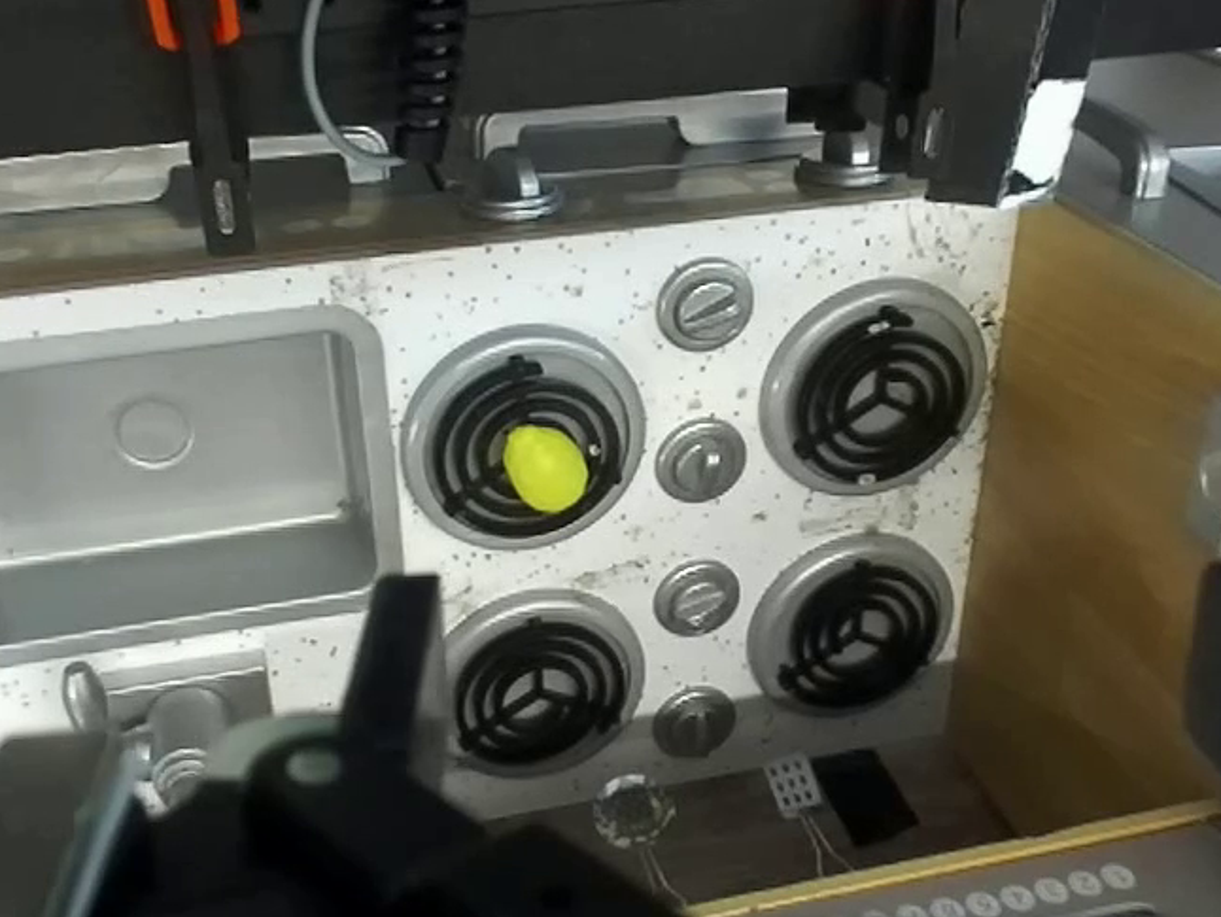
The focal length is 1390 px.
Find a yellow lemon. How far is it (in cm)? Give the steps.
Pixel: (541, 456)
Endpoints: (526, 426), (566, 508)
Apparent size = √((566 - 526)² + (508 - 426)²) = 91 px
Physical size ≈ 4.8 cm
Distance from the camera = focal length · physical size / apparent size = 1390 · 4.8 / 91 = 73.3 cm
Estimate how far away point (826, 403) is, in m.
0.773
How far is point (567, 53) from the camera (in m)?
0.517
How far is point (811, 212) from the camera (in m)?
0.727
